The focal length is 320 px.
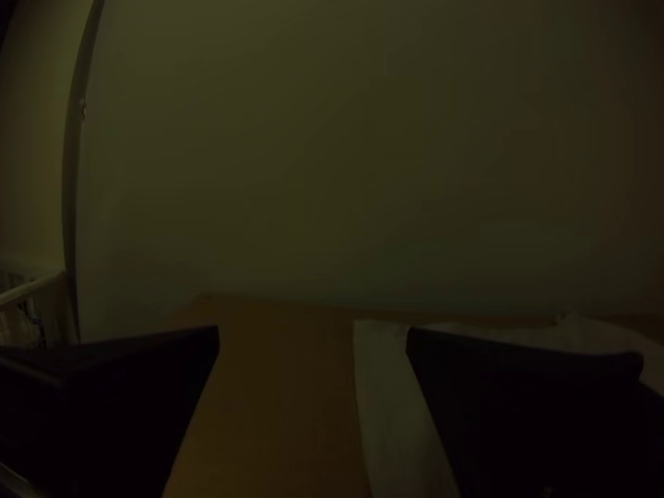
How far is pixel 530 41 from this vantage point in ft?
1.583

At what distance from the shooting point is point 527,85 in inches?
19.92

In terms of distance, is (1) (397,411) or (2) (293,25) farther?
(2) (293,25)

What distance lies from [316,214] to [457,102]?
0.342 meters

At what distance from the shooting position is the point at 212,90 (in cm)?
51.3

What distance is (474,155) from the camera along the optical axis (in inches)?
21.30

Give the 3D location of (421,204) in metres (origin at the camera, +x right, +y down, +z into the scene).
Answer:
(0.163, -0.081, 0.560)

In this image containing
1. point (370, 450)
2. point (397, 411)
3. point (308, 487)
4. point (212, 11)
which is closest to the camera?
point (308, 487)

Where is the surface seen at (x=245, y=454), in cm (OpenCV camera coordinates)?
(-6.7, 16.5, 21.1)

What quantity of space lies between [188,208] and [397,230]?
1.287ft

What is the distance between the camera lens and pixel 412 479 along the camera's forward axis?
0.192 m

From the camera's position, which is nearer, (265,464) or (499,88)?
(265,464)

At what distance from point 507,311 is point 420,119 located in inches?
16.99

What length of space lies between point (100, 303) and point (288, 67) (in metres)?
0.665

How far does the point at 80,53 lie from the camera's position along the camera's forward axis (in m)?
0.460

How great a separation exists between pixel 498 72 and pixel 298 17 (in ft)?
1.327

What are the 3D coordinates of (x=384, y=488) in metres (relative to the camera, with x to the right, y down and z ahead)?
(0.042, 0.177, 0.185)

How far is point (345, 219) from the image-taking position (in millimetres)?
566

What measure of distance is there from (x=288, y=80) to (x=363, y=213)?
0.914ft

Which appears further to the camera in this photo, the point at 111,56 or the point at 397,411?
the point at 111,56

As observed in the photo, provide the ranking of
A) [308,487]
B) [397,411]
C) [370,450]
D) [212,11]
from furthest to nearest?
[212,11]
[397,411]
[370,450]
[308,487]

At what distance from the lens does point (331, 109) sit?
0.526 m

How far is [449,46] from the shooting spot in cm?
49.5
